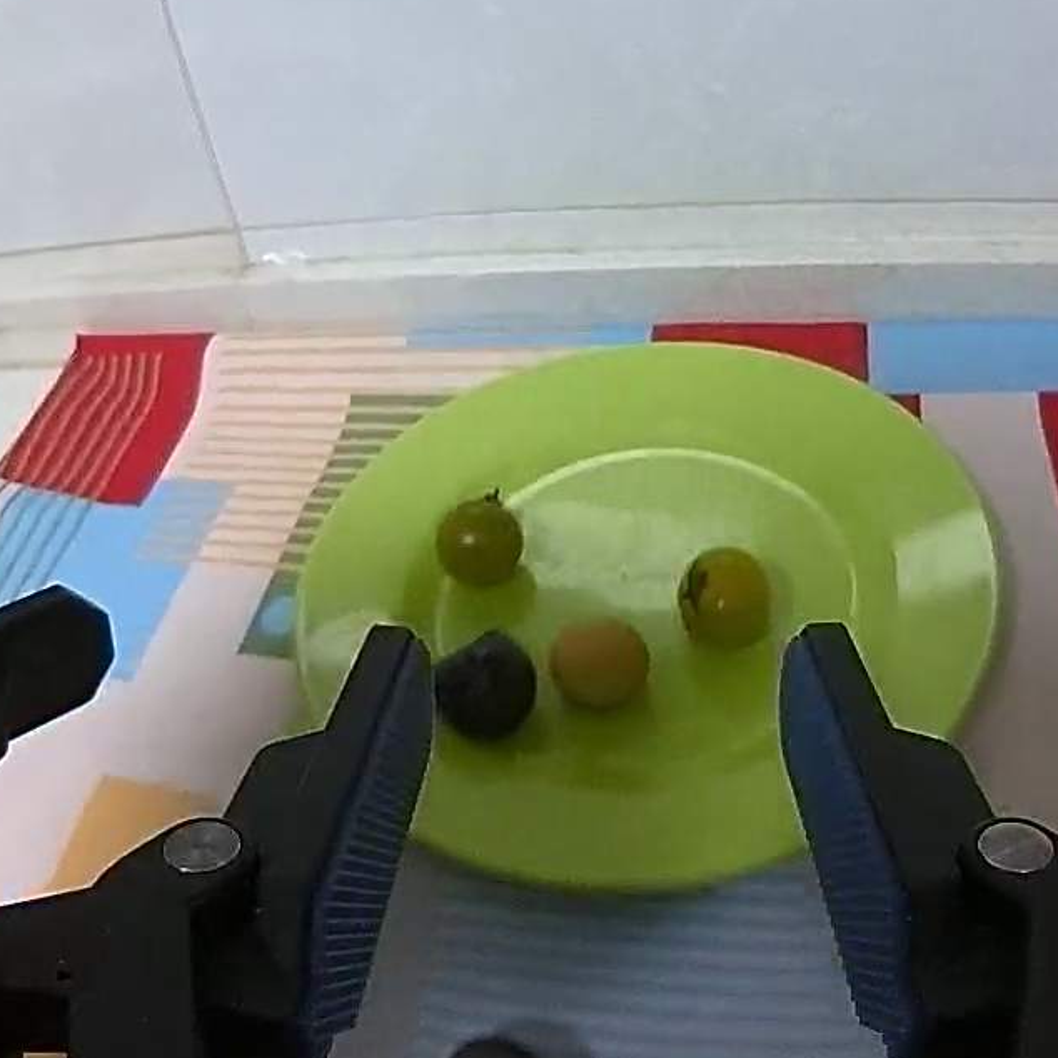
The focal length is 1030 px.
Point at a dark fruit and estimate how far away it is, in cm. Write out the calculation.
Pixel: (484, 691)
Endpoints: (462, 648), (512, 735)
Apparent size = √((512 - 462)² + (735 - 648)²) = 100 px
Physical size ≈ 2.8 cm
Distance from the camera = focal length × physical size / apparent size = 1030 × 2.8 / 100 = 28.8 cm
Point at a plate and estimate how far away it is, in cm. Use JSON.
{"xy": [633, 459], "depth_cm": 36.5}
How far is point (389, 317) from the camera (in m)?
0.437
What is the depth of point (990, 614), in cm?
27.3
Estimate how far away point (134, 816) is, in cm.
27.2
